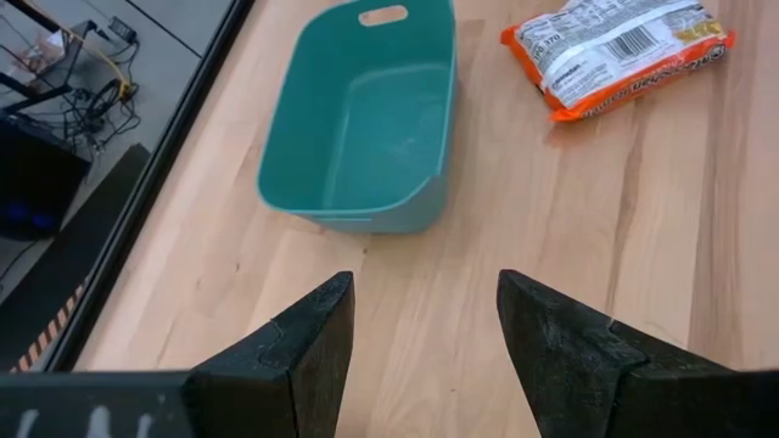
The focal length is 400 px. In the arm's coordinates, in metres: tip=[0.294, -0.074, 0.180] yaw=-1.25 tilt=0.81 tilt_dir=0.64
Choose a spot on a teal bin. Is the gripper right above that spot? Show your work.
Teal bin: pixel (365, 122)
Where the gripper would land: (495, 353)
Gap right in the image ≈ -0.104 m
Gap up in the image ≈ 0.225 m
Image right, in the arm's axes = (cos(yaw), sin(yaw)) = (cos(-1.25), sin(-1.25)) = (0.315, -0.949)
Image up, in the arm's axes = (-sin(yaw), cos(yaw)) = (0.949, 0.315)
Move = gap right × image right + gap up × image up = -0.104 × (0.315, -0.949) + 0.225 × (0.949, 0.315) = (0.181, 0.170) m
Goal = tip + move = (0.294, -0.074) + (0.181, 0.170) = (0.475, 0.096) m
Distance to move = √(0.181² + 0.170²) = 0.248 m
Lined up (within 0.02 m)? 0.248 ≥ 0.02, so no
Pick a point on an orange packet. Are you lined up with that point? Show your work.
Orange packet: pixel (618, 51)
Where the gripper would land: (495, 353)
Gap right in the image ≈ 0.115 m
Gap up in the image ≈ 0.207 m
Image right, in the arm's axes = (cos(yaw), sin(yaw)) = (cos(-1.25), sin(-1.25)) = (0.315, -0.949)
Image up, in the arm's axes = (-sin(yaw), cos(yaw)) = (0.949, 0.315)
Move = gap right × image right + gap up × image up = 0.115 × (0.315, -0.949) + 0.207 × (0.949, 0.315) = (0.233, -0.044) m
Goal = tip + move = (0.294, -0.074) + (0.233, -0.044) = (0.527, -0.118) m
Distance to move = √(0.233² + (-0.044)²) = 0.237 m
Lined up (within 0.02 m)? 0.237 ≥ 0.02, so no
